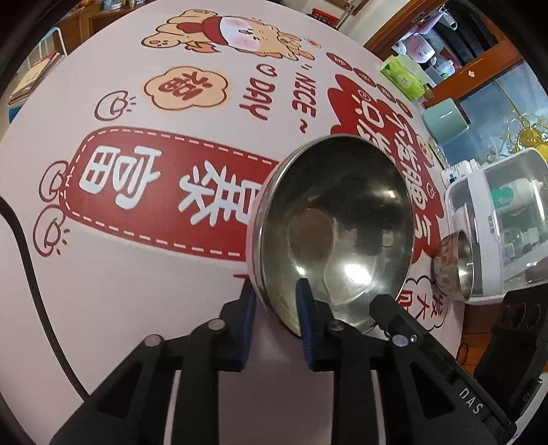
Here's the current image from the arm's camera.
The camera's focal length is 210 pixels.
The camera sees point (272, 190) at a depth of 9.5cm.
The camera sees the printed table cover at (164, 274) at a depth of 12.9cm.
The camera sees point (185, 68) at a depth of 17.1cm.
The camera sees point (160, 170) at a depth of 14.2cm.
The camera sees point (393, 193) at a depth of 13.4cm.
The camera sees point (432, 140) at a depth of 38.8cm.
